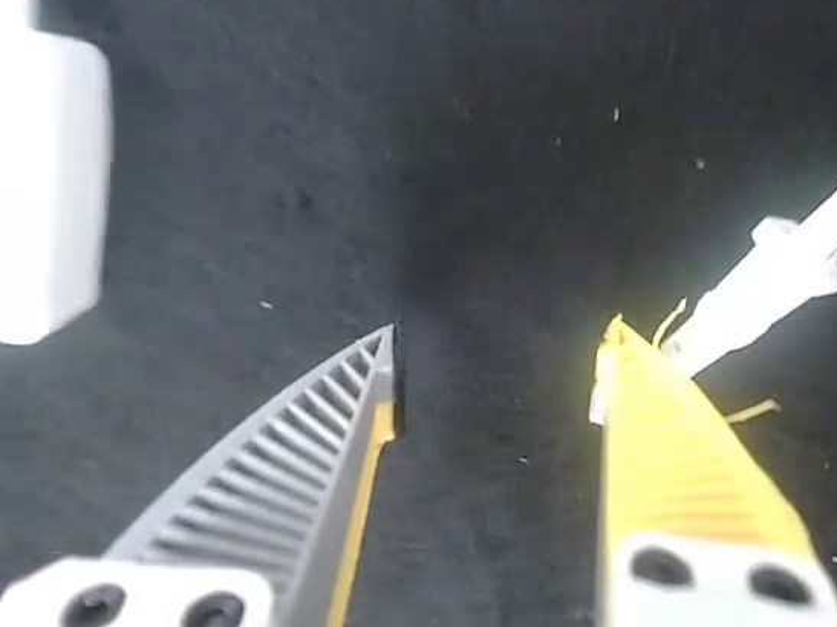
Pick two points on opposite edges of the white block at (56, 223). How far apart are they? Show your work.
True size ≈ 5.1 cm
Edge pixels: (56, 34), (56, 331)
Apparent size = 331 - 34 = 297 px
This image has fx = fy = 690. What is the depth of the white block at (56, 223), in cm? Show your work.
Distance = focal length * true size / apparent size = 690 * 5.1 / 297 = 11.8 cm
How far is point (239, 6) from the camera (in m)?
0.12
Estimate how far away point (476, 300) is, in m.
0.13
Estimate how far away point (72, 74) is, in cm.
11.5
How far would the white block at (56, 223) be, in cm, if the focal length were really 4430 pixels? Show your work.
Distance = focal length * true size / apparent size = 4430 * 5.1 / 297 = 76.1 cm
